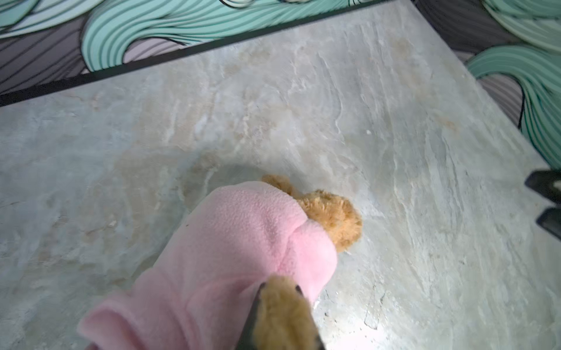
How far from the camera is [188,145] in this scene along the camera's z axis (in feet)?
0.966

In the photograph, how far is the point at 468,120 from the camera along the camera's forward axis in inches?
15.53

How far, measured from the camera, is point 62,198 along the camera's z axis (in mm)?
250

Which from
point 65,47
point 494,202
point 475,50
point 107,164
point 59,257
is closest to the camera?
point 59,257

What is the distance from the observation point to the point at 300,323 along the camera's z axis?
6.8 cm

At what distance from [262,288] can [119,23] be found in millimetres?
415

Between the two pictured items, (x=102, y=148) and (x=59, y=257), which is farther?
(x=102, y=148)

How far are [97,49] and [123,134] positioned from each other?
146 mm

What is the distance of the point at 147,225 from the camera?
0.838ft

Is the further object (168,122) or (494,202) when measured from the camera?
(494,202)

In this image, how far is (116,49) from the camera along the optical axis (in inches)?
12.71

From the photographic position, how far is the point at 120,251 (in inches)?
9.55

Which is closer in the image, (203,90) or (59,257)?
(59,257)

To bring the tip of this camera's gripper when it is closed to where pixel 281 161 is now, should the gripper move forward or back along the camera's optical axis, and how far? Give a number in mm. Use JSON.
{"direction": "forward", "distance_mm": 215}

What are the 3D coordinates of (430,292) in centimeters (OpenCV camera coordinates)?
(22.3, 15.1, 28.3)

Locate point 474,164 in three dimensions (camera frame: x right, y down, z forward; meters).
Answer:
(0.369, -0.027, 0.364)

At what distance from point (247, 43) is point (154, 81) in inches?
7.06

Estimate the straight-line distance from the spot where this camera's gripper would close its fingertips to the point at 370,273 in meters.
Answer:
0.239

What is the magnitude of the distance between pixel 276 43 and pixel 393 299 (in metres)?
0.446

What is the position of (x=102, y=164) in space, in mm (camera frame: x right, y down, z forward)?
(-238, -20, 269)

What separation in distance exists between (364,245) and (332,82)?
0.276 meters

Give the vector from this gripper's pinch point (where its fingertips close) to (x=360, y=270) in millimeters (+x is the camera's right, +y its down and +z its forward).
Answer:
(120, 69, 183)

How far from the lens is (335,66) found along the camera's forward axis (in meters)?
0.385

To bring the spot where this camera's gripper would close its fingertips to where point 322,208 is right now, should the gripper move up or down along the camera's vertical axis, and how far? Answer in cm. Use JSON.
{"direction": "up", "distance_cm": 2.9}

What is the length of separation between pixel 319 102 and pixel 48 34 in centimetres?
40.6

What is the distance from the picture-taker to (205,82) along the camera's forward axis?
0.332 meters

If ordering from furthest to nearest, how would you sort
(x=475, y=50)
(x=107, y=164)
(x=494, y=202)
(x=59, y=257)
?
(x=475, y=50), (x=494, y=202), (x=107, y=164), (x=59, y=257)
